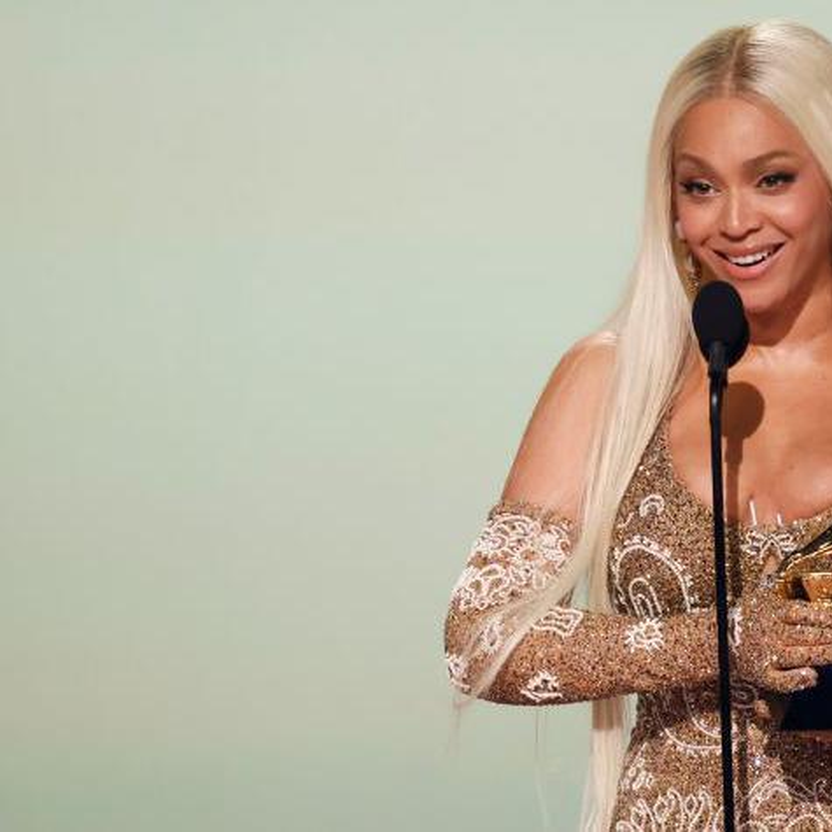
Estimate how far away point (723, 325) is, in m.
12.869
